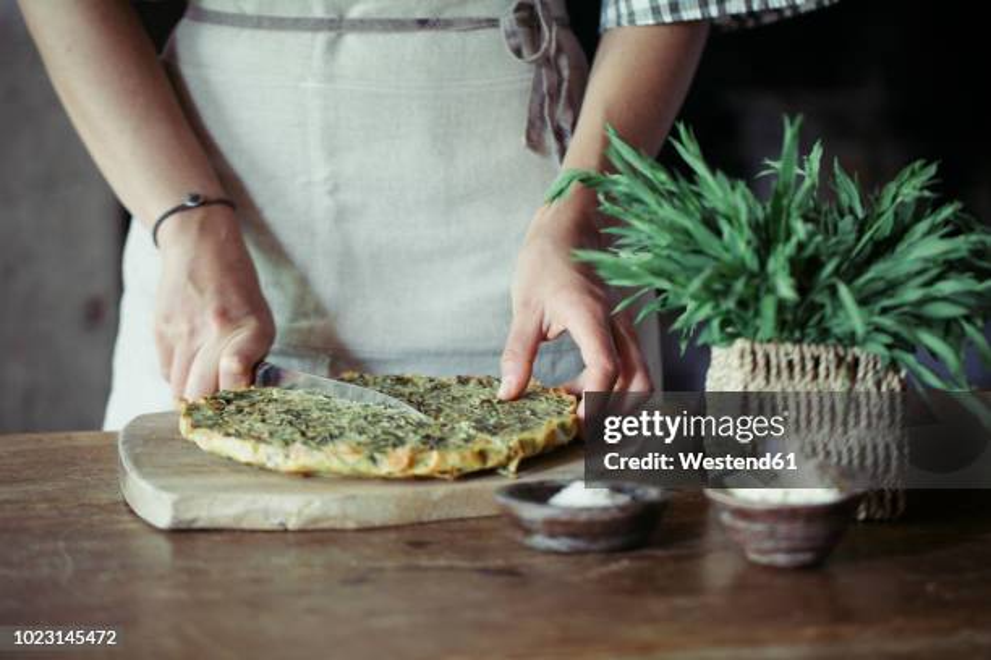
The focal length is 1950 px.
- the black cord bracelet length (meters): 0.06
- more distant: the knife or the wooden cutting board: knife
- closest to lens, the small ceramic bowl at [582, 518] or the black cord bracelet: small ceramic bowl
